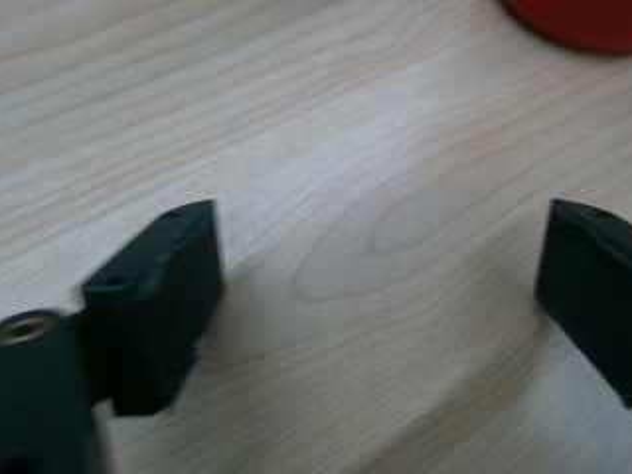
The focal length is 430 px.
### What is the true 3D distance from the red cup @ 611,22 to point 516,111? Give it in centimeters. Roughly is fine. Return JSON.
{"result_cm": 4}

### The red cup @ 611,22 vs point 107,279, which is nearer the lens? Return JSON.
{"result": "point 107,279"}

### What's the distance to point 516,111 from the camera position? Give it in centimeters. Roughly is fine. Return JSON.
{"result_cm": 13}

